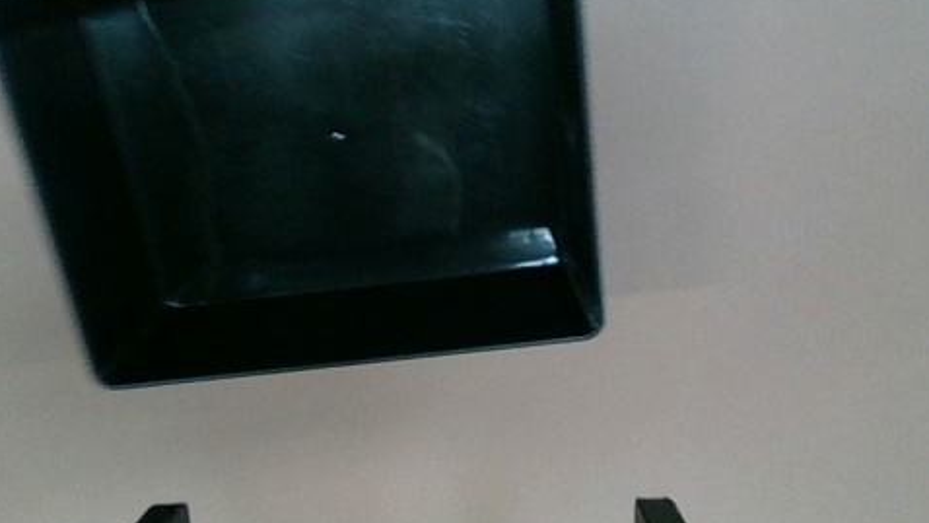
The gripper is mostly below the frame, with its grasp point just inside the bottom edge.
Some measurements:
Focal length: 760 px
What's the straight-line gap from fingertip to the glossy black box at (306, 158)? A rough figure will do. 39cm
